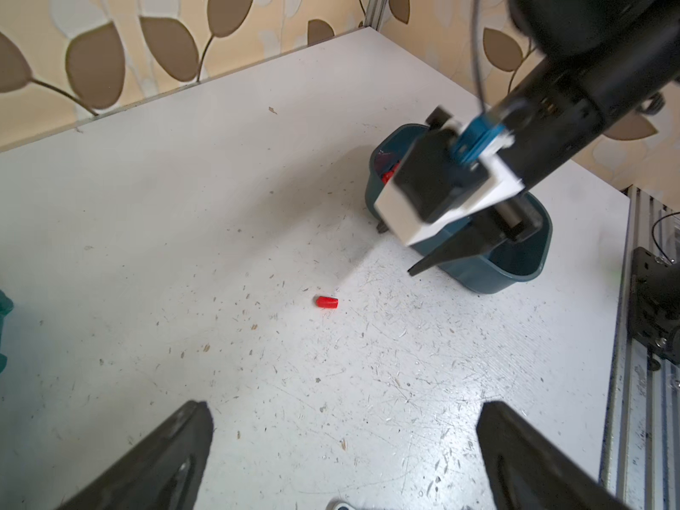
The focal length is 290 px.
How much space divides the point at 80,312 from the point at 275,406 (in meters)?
0.19

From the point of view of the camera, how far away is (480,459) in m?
0.27

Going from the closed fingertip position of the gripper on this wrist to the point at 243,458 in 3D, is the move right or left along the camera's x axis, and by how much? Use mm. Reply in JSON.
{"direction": "left", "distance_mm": 80}

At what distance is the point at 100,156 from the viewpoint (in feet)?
1.14

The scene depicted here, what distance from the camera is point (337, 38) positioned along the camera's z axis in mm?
642

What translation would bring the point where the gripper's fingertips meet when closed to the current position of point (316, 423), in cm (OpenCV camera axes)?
(-2.3, 9.2, 16.2)

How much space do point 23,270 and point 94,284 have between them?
60 mm

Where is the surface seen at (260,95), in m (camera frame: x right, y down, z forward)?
(-0.132, -0.249, 0.476)

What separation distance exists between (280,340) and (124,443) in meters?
0.14

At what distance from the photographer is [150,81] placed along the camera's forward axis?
42.5 cm

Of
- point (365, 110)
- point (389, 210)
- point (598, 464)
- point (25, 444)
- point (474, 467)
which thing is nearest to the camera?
point (389, 210)

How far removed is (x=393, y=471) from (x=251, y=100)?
1.648 feet

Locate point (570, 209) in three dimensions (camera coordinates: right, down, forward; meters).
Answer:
(0.426, -0.079, 0.513)

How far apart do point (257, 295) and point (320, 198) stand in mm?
155

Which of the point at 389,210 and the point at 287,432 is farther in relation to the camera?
the point at 287,432

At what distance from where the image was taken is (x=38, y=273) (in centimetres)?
27.1

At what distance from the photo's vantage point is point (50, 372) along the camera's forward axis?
23.7 cm

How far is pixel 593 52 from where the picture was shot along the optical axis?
6.16 inches

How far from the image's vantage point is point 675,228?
0.56 meters

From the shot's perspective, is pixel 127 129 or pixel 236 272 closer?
pixel 236 272

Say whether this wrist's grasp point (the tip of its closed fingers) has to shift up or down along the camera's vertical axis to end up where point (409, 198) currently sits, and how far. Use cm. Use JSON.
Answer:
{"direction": "up", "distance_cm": 7.6}

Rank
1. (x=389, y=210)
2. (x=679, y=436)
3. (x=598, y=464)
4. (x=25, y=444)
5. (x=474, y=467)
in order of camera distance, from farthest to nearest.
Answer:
(x=679, y=436) → (x=598, y=464) → (x=474, y=467) → (x=25, y=444) → (x=389, y=210)

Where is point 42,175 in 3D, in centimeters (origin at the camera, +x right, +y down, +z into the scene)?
(-32.7, -8.3, 32.1)

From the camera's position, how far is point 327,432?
0.26 metres

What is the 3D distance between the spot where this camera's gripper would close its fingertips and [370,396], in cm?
20.1

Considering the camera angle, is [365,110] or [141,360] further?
[365,110]

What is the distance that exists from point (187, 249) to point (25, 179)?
0.19m
